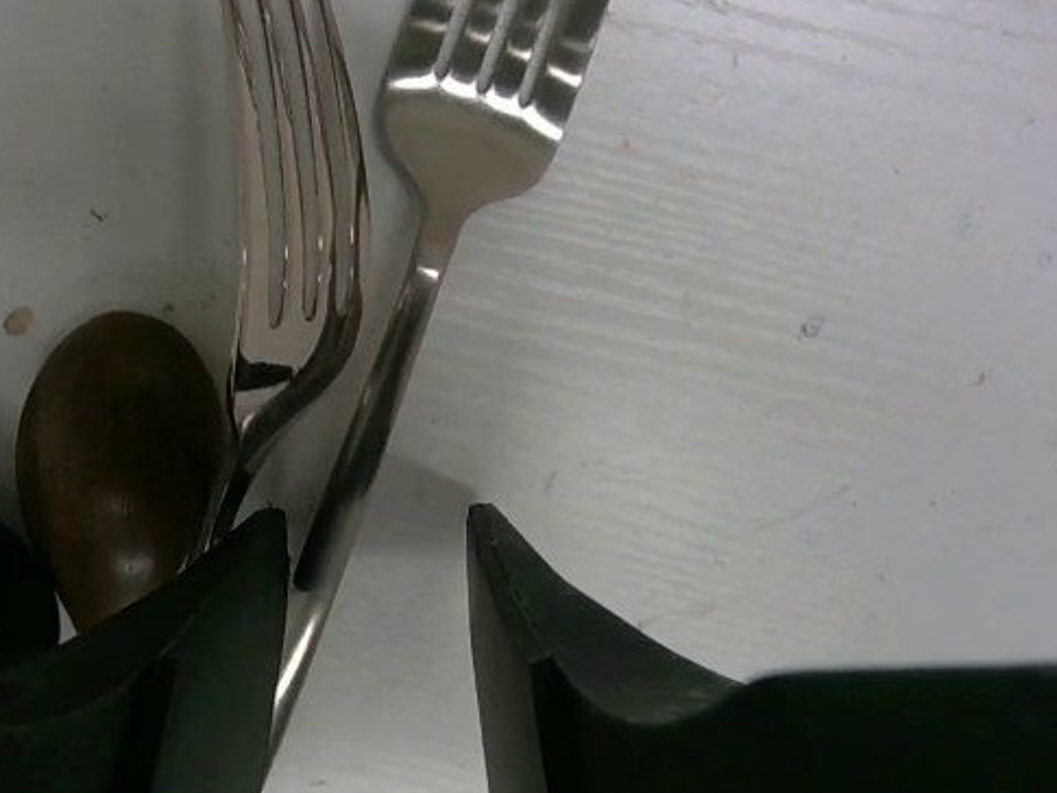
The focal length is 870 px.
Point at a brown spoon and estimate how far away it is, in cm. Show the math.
Pixel: (125, 434)
Edge pixels: (23, 505), (219, 410)
Span in the image = √((219 − 23)² + (505 − 410)²) = 218 px
Real span ≈ 3.5 cm
Depth = focal length × real span / span in the image = 870 × 3.5 / 218 = 14.0 cm
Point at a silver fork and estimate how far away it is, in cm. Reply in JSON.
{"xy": [474, 112], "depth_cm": 12.0}
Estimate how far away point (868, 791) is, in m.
0.030
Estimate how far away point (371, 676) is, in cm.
16.6
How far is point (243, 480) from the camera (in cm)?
14.5
